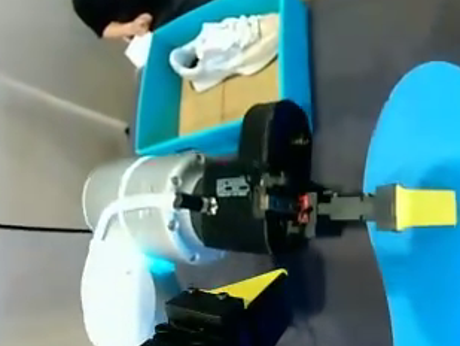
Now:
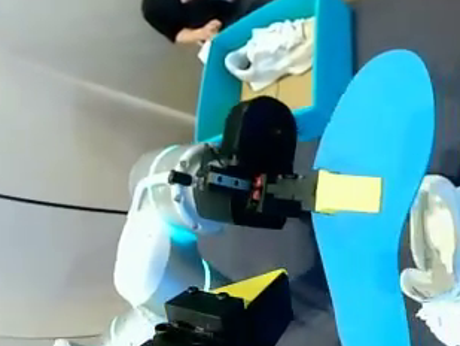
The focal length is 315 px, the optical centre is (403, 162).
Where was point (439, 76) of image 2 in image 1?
hidden
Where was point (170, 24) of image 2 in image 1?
[99, 17]
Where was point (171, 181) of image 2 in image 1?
[179, 205]
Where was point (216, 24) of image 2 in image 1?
[147, 18]
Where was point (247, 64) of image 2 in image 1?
[194, 62]
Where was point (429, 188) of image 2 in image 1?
hidden
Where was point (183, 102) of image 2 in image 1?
[106, 104]
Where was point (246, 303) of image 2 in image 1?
on the gripper
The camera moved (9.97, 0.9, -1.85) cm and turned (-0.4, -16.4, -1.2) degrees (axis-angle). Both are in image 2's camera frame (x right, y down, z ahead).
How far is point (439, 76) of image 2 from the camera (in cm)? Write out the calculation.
Match in image 1: hidden, so can't triangulate
Depth by eye ≈ 58.1 cm
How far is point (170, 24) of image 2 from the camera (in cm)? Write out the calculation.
Match in image 1: (99, 17)
Lens distortion: too large to triangulate
Depth by eye ≈ 115.7 cm
